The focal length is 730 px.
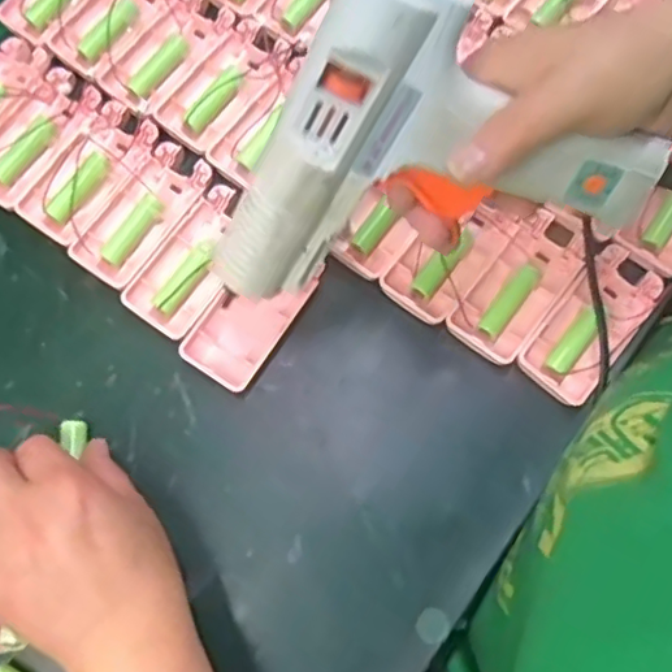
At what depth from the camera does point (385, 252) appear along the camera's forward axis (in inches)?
17.16

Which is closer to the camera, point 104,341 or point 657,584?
point 657,584

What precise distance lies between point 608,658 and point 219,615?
0.210 m

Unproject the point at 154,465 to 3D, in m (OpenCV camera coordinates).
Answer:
(-0.104, 0.074, 0.412)

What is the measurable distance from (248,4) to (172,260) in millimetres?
191

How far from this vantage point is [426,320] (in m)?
0.429

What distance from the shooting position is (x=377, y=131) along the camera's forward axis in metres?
0.312

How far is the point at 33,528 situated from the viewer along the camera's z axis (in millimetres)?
327

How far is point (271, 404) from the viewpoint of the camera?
1.379 feet

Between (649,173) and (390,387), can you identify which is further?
(390,387)

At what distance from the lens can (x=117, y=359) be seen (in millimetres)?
430

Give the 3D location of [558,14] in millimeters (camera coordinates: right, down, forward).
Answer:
(142, -206, 474)

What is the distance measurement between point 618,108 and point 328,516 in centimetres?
24.8

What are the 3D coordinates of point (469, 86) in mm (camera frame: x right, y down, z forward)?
(56, -104, 307)

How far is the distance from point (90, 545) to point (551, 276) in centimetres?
29.5

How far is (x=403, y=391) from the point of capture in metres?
0.423

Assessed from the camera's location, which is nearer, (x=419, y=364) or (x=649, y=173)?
(x=649, y=173)

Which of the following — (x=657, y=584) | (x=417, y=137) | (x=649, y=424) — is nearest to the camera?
(x=657, y=584)

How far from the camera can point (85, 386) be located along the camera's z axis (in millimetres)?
426

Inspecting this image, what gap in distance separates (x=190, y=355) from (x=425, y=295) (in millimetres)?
141

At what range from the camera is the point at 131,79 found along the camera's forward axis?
0.476 m

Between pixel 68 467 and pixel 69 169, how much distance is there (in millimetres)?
193

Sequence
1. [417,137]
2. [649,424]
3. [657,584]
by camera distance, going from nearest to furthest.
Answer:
[657,584] < [417,137] < [649,424]
